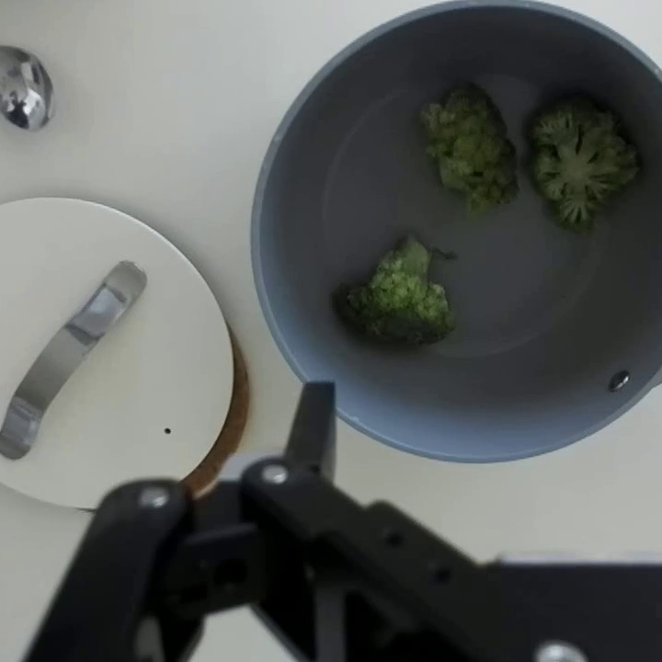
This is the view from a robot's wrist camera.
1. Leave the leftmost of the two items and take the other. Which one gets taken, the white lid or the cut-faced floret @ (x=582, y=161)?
The cut-faced floret
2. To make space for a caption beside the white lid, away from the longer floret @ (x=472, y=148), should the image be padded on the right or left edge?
Left
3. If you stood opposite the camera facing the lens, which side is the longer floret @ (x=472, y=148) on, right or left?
Left
